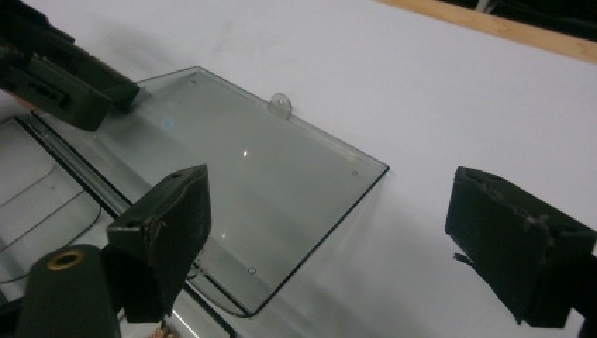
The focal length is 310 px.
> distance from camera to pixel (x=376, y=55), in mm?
268 mm
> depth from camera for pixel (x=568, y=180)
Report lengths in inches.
7.3 in
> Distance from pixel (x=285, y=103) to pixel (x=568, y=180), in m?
0.191 m
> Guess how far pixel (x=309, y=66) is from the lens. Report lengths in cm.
26.3 cm
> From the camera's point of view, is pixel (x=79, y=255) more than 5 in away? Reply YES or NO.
NO
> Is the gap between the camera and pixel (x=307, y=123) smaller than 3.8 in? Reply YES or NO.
NO
